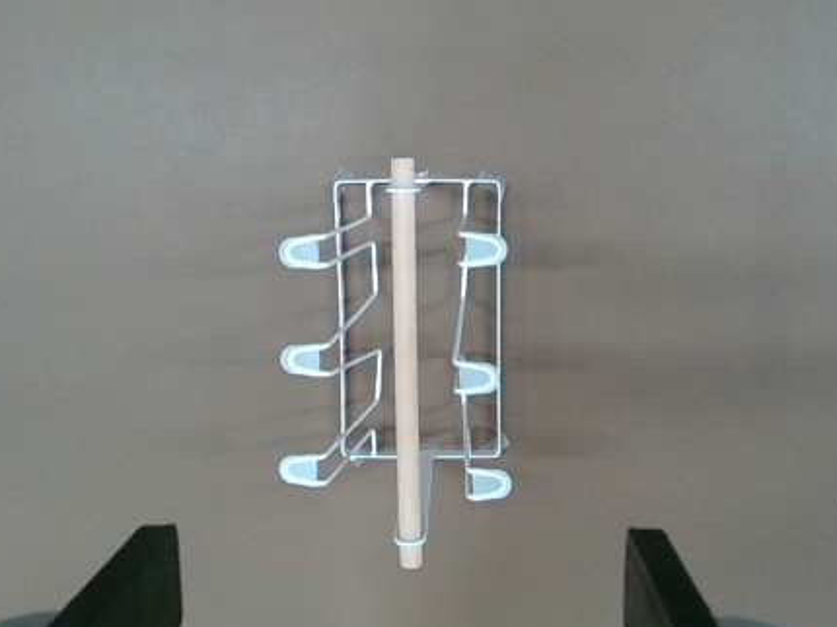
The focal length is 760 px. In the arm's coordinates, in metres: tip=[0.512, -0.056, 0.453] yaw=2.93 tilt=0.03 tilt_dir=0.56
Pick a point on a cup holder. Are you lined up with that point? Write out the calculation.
Cup holder: at (398, 365)
Spot straight below the gripper: (449, 305)
Error right in the image ≈ -0.026 m
Error up in the image ≈ -0.012 m
Image right, in the arm's axes = (cos(yaw), sin(yaw)) = (cos(2.93), sin(2.93)) = (-0.978, 0.210)
Image up, in the arm's axes = (-sin(yaw), cos(yaw)) = (-0.210, -0.978)
Move = error right × image right + error up × image up = -0.026 × (-0.978, 0.210) + (-0.012) × (-0.210, -0.978) = (0.028, 0.006) m
New position = tip + move = (0.512, -0.056) + (0.028, 0.006) = (0.540, -0.050) m
Length of the move = √(0.028² + 0.006²) = 0.029 m
Lined up (within 0.02 m)? 0.029 ≥ 0.02, so no
